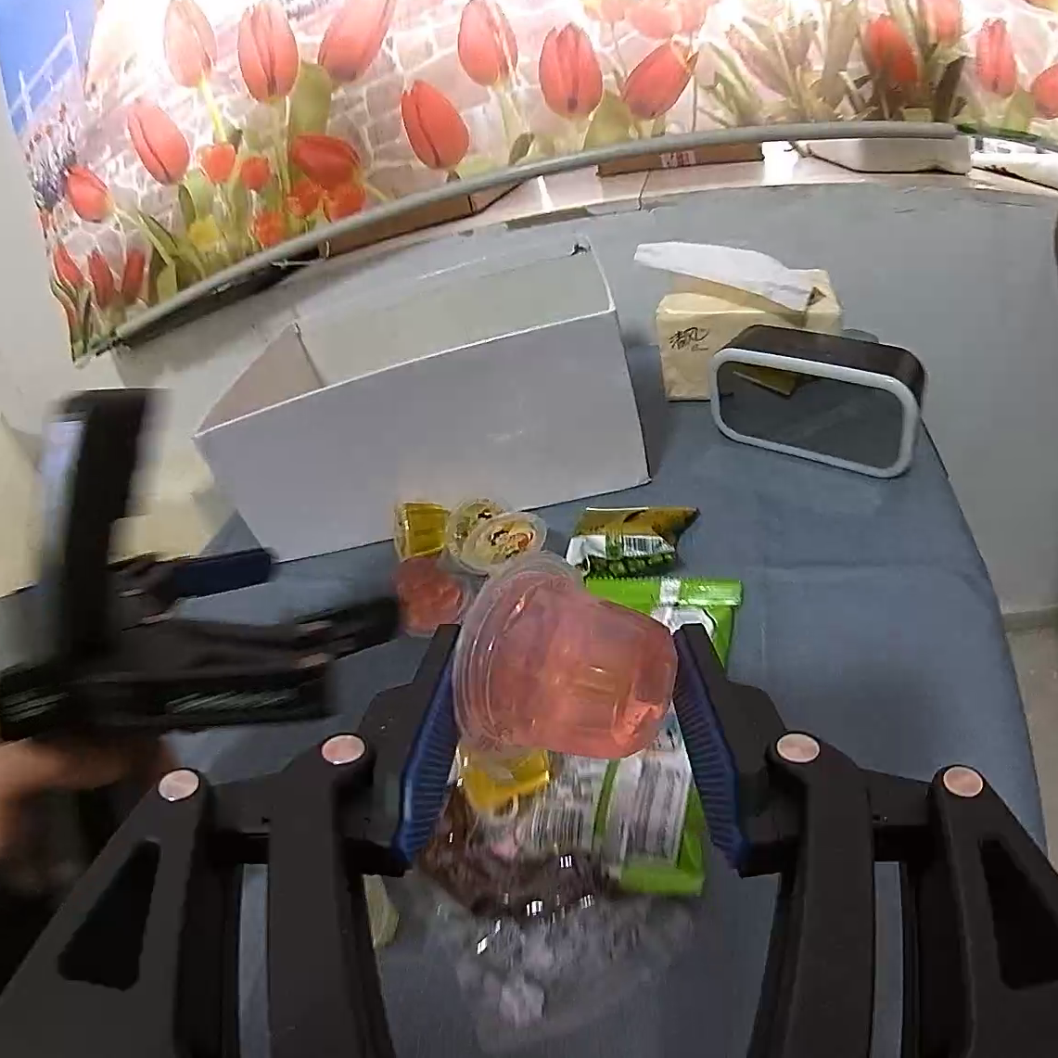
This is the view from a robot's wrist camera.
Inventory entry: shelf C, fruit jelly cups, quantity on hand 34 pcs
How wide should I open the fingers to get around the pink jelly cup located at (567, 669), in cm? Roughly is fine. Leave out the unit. 4
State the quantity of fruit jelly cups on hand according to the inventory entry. 34 pcs
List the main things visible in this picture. Jelly cups, snack packets, white box, tissue pack, dark device with a pale rim, gripper, tulip-print curtain
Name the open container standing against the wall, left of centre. A white cardboard box
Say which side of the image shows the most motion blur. The left side is the most blurred, where a dark device is moving.
